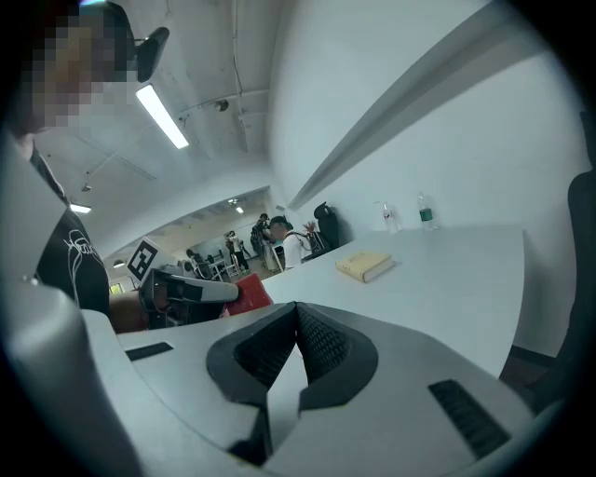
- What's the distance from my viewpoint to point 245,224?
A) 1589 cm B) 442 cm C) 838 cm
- B
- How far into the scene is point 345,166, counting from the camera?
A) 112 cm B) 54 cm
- A
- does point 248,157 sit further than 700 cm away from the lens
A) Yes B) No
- B
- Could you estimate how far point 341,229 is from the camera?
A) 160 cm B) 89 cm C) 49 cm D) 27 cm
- A
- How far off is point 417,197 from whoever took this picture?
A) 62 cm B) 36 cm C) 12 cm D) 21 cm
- A
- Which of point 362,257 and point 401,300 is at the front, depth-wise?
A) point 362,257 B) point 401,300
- B
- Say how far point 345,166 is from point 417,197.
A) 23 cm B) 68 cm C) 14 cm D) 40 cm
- B
